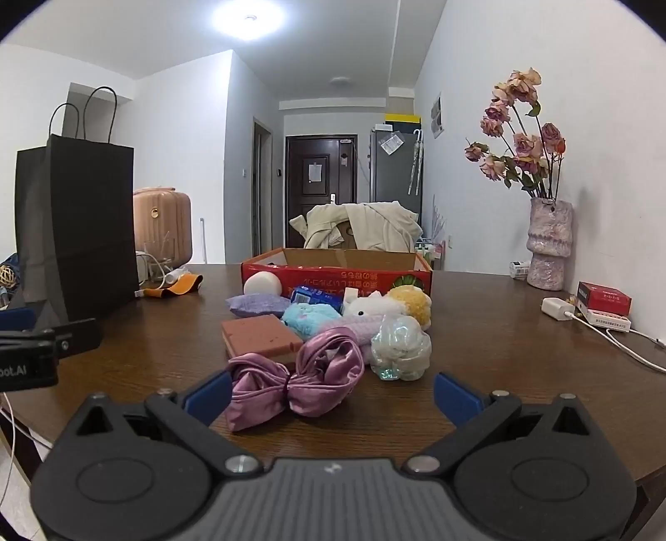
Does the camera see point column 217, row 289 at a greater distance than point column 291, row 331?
Yes.

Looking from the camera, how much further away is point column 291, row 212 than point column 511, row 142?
152.3 in more distance.

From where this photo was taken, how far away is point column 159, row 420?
Around 2.7 in.

